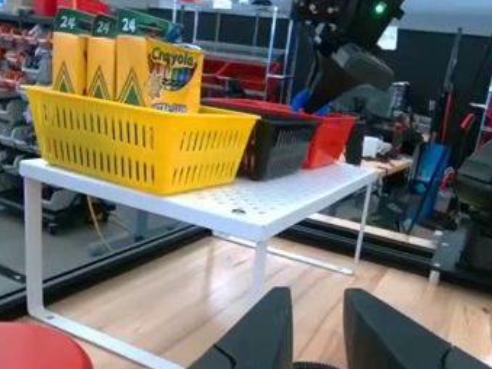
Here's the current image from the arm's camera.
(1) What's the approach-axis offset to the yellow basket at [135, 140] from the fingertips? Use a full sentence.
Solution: Ignoring sideways offset, the yellow basket at [135, 140] is ahead of the fingertips along the approach axis by 8.7in.
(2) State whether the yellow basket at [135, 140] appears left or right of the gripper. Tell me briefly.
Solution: The yellow basket at [135, 140] lies to the gripper's left.
